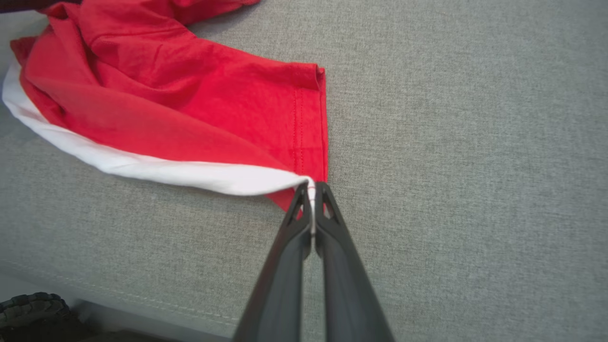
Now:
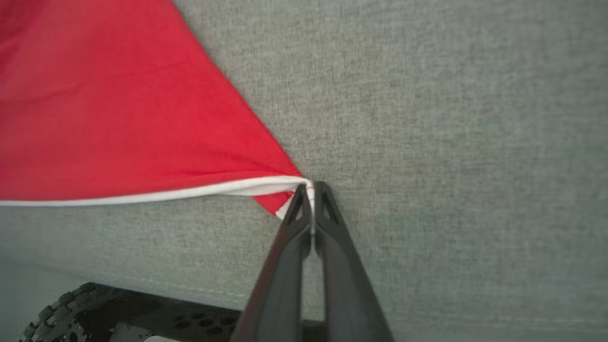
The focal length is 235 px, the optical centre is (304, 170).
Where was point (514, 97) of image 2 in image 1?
[430, 214]
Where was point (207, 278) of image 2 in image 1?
[208, 303]
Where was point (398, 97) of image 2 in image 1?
[368, 200]
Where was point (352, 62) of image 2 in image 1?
[345, 173]
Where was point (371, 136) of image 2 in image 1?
[349, 219]
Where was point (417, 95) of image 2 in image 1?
[379, 201]
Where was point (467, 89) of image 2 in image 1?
[406, 204]
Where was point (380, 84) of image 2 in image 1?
[359, 190]
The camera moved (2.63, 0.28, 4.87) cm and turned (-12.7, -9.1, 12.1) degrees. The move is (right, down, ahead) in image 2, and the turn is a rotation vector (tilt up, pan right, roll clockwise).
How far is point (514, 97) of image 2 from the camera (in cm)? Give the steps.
Same point in image 1: (430, 214)
Lens distortion: too large to triangulate
Depth by eye ~ 7.3 cm
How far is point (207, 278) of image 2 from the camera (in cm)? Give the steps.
Same point in image 1: (208, 303)
Lens distortion: small
Without the rotation = (208, 303) rotated by (12.7, 9.1, -12.1) degrees = (276, 248)
Parallax in x = 276 - 207 = 69 px
Pixels from centre = 276 - 304 = -28 px
Depth = (focal length * move right - pixels from centre * move ahead) / parallax = (235 * 2.63 - (-28) * 4.87) / 69 = (618.05 - (-136.36)) / 69 = 754.41 / 69 = 10.9 cm
